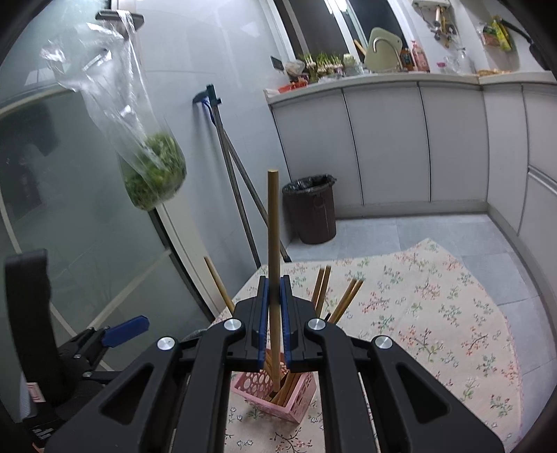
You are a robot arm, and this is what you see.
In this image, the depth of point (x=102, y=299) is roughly 252 millimetres.
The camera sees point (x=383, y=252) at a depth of 886 millimetres.
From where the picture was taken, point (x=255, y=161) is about 913 millimetres away.
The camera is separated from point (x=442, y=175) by 856 millimetres.
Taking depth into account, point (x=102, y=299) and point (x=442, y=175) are 1380 millimetres apart.
